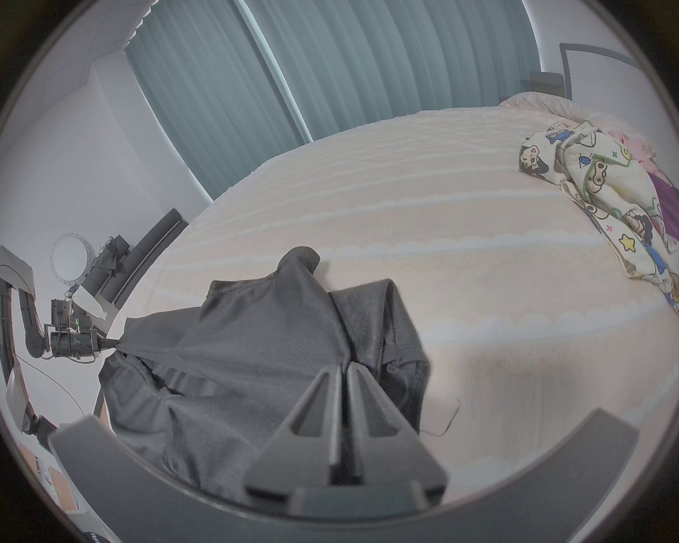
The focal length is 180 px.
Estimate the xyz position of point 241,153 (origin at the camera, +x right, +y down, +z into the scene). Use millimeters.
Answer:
(-927, -1111, 1428)

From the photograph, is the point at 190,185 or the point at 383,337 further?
the point at 190,185

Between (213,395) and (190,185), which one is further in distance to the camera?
(190,185)

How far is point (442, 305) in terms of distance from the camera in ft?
0.358

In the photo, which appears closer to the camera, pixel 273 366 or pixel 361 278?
pixel 273 366

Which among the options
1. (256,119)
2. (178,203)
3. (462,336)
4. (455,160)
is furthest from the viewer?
(178,203)

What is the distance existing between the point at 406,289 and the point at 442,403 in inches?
3.02

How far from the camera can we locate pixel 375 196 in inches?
9.17

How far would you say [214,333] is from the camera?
0.152 metres

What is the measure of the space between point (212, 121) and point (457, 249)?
83.22 inches

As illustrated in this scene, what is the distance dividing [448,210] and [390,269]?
0.096 meters

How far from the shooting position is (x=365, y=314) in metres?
0.111

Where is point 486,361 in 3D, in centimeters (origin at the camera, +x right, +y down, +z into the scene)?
(8.1, 4.9, 7.8)

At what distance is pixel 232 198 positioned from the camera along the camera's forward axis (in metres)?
0.652

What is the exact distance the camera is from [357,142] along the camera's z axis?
1.736 feet

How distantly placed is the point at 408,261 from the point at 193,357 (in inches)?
8.63

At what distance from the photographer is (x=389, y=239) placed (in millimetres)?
168

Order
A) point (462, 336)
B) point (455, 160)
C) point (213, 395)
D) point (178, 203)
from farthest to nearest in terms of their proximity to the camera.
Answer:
point (178, 203) → point (455, 160) → point (213, 395) → point (462, 336)

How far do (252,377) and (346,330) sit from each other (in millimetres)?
78

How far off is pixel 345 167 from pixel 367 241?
27.2 centimetres

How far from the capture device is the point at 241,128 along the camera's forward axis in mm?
1222

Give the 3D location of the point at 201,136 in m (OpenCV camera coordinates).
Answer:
(-1.363, -1.334, 1.285)

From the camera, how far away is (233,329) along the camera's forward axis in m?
0.149
